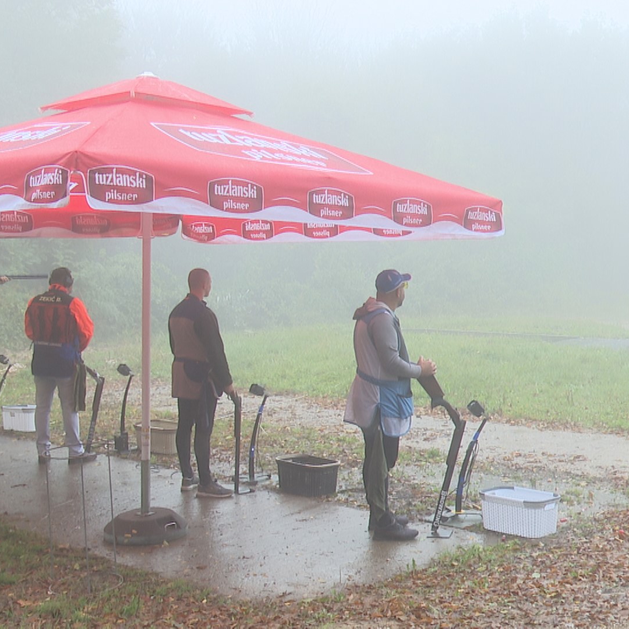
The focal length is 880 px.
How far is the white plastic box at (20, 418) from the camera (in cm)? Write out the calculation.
Endpoints: (1, 418), (34, 418)
Physical span ≈ 34.8 cm
Span in pixels = 34 - 1 = 33 px
Distance from the camera = focal length × physical span / span in pixels = 880 × 34.8 / 33 = 928.0 cm
